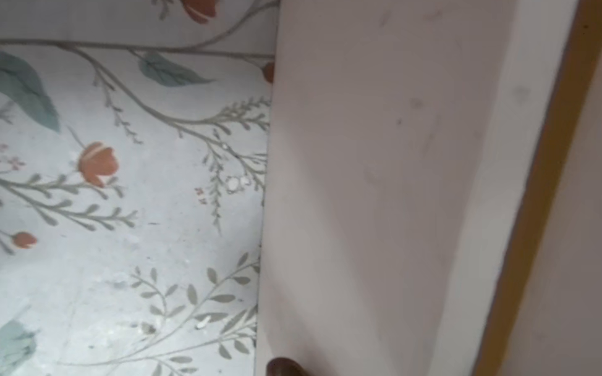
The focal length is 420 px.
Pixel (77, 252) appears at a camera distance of 4.6 inches.
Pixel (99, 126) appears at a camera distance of 4.5 inches.
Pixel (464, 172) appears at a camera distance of 3.4 inches.
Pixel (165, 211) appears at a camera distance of 5.1 inches.
